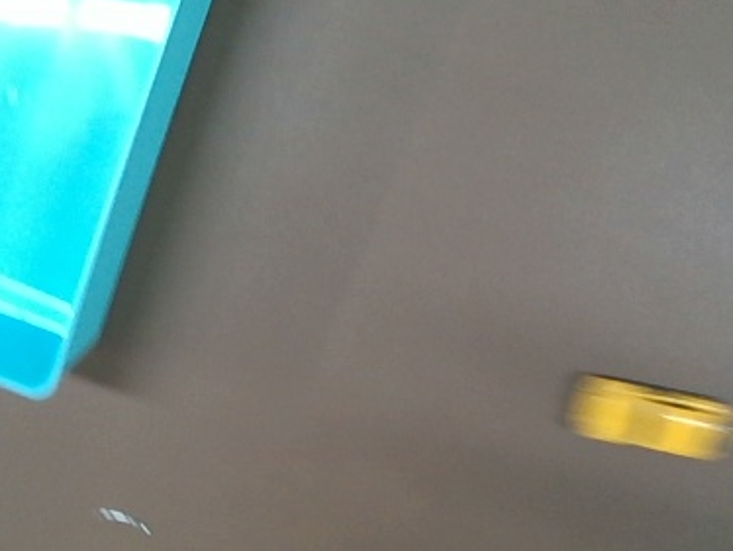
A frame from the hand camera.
I'd like the distance from the camera to the spot at pixel (196, 322). Tell me briefly. -> The camera is 22.4 inches from the spot at pixel (196, 322).
Please tell me the depth of the spot at pixel (28, 399) as seen from the camera. Tell me briefly. -> Looks like 22.7 inches.
How far away does the spot at pixel (724, 99) sit from the point where this was shot? Tell me briefly. -> Approximately 21.5 inches.
Determine whether the spot at pixel (195, 255) is located at a distance greater than 40 inches from the camera. -> no
How far back from the lens is the spot at pixel (353, 22)? Tell me briefly. -> About 21.3 inches from the camera.
